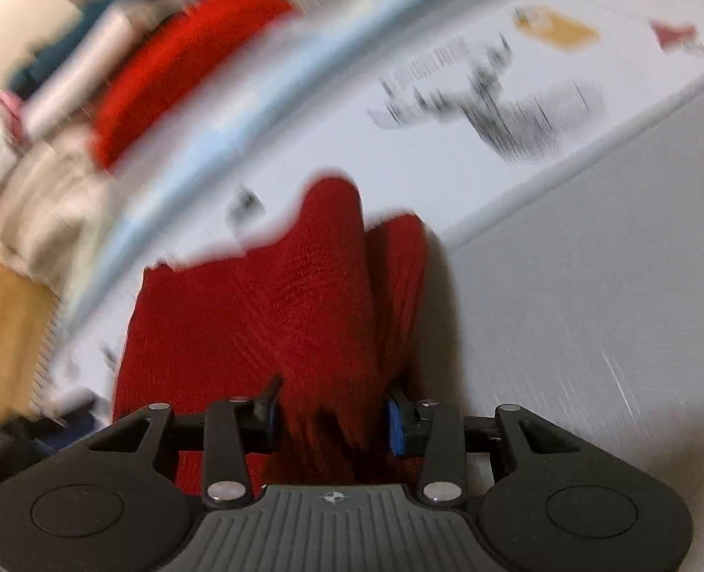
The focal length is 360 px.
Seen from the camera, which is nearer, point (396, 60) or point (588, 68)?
point (588, 68)

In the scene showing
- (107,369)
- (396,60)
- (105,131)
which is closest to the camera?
(396,60)

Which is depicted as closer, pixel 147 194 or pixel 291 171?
pixel 291 171

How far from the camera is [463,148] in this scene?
0.29 meters

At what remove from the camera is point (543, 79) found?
27.4 centimetres

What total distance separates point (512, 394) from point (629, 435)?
0.07 meters

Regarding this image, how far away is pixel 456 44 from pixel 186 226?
19.71 inches

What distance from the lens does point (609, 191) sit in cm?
20.0

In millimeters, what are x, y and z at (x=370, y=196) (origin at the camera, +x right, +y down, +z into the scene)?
(17, -84, 336)

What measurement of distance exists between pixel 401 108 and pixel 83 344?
0.84m

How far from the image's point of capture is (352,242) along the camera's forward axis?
0.19 metres

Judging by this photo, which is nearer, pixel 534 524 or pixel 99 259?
pixel 534 524

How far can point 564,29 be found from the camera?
0.28 m

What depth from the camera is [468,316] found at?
22.8 centimetres

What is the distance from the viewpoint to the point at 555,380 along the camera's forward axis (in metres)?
0.18

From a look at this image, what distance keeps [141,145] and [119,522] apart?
866 millimetres

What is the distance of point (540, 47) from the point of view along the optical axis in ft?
0.96

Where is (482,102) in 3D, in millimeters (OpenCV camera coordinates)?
(126, -177, 306)

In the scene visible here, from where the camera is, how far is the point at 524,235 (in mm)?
228

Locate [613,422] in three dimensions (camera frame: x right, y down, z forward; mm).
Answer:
(139, 70, 147)

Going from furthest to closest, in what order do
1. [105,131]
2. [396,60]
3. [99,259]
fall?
[99,259]
[105,131]
[396,60]

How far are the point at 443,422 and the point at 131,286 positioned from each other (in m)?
0.71

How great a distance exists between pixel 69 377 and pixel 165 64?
75.9 centimetres
